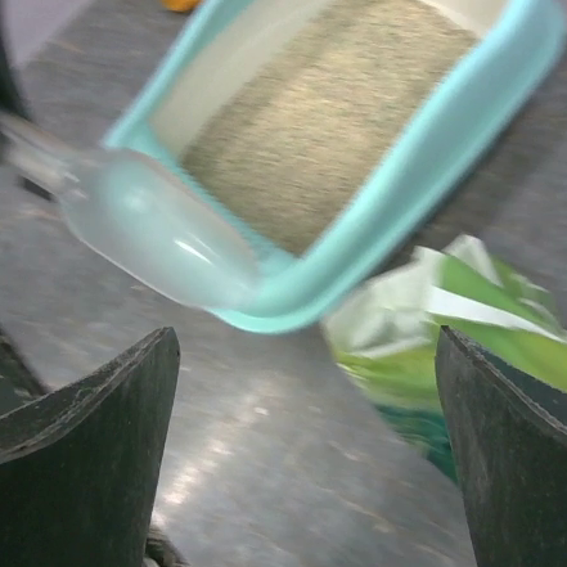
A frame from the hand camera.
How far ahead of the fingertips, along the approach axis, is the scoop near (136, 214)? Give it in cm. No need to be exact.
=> About 13 cm along the axis.
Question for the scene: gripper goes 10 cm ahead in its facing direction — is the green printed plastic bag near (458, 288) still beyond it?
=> No
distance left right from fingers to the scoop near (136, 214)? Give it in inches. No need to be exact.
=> Approximately 4 in left.
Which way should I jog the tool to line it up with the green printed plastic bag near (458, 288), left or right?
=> Right for the green printed plastic bag near (458, 288).
